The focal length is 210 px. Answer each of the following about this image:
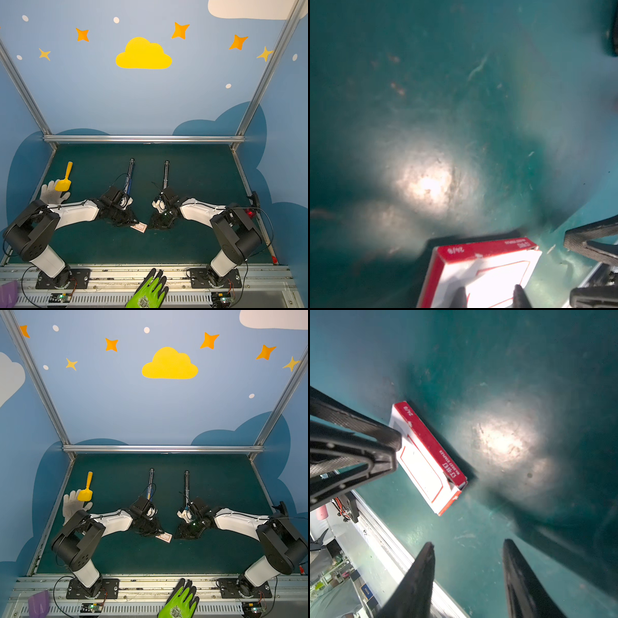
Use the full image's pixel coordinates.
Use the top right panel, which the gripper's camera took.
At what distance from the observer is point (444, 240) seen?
0.089 meters

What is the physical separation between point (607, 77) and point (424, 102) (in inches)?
5.21

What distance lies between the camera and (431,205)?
0.080m

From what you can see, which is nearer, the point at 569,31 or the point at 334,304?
the point at 334,304

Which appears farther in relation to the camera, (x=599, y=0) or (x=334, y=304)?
(x=599, y=0)

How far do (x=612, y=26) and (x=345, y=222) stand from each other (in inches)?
6.36

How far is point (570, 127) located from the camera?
0.124 metres

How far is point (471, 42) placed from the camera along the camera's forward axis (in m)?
0.072

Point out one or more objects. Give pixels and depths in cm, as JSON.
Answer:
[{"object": "small white-and-red cardboard box", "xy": [495, 272], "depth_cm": 10.1}]

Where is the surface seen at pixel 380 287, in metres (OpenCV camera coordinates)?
(-0.031, 0.046, 0.077)

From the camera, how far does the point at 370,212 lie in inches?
2.67

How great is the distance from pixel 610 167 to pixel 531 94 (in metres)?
0.154

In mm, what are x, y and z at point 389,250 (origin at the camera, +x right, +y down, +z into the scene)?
(-26, 33, 75)

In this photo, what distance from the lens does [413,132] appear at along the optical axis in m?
0.069

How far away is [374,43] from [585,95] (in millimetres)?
118

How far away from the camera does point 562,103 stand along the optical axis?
0.112 m

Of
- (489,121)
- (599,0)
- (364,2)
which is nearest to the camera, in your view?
(364,2)

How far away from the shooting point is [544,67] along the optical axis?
95 millimetres
